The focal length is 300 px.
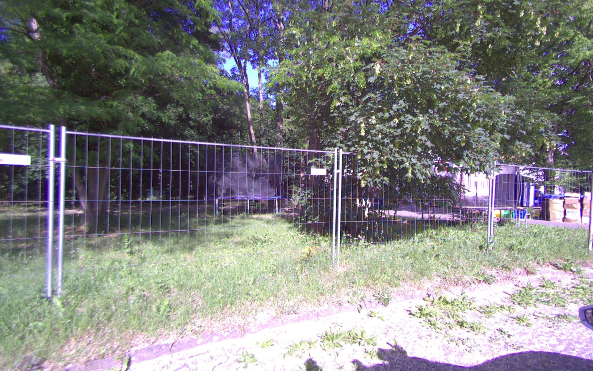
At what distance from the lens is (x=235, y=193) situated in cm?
1276

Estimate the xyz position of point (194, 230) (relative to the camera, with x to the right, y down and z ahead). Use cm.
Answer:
(-290, 114, 844)

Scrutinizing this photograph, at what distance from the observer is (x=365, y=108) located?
4.77 metres

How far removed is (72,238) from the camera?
285 inches

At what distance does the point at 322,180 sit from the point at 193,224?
447cm

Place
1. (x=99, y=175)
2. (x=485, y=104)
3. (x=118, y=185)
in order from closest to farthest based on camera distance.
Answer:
(x=485, y=104)
(x=99, y=175)
(x=118, y=185)

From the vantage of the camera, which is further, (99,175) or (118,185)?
(118,185)

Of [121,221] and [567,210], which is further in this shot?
[567,210]

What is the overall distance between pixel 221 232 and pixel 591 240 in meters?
8.65

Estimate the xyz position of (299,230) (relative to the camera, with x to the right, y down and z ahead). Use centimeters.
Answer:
(3, 113, 828)

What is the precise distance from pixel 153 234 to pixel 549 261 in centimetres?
860

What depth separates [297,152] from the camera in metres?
19.2

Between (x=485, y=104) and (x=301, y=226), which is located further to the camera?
(x=301, y=226)

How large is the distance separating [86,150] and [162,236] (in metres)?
2.96

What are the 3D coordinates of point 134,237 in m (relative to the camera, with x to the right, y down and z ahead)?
(-3.96, 1.15, 7.32)

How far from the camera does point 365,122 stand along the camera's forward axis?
487 cm

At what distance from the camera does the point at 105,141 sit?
24.8 feet

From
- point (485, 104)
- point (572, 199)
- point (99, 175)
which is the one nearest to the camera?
point (485, 104)

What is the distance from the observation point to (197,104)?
6.74 metres

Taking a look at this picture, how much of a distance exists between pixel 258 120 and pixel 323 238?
1195 cm

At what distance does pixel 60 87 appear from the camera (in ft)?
25.4

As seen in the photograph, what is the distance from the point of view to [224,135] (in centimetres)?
2655

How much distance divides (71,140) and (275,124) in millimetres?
11939
